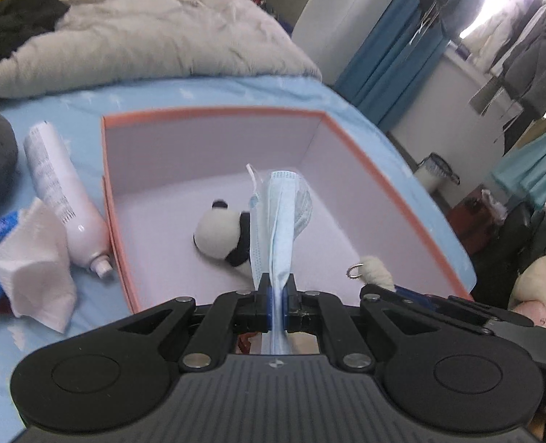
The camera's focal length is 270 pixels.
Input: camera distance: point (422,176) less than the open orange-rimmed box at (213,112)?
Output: no
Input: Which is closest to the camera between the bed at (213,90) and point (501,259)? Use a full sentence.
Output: Checking the bed at (213,90) against point (501,259), the one with less depth is the bed at (213,90).
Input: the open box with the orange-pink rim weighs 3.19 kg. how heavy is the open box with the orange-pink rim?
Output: 3.19 kg
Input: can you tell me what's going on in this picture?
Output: a black gripper is over an open box with an orange-pink rim, with a strip of white and pale blue material between its jaws and a few things inside the box.
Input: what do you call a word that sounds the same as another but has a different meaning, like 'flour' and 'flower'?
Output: a homophone
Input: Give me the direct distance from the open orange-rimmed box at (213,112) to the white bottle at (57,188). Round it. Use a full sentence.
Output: As the crow flies, the open orange-rimmed box at (213,112) to the white bottle at (57,188) is 19 centimeters.
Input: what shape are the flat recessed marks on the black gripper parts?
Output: oval
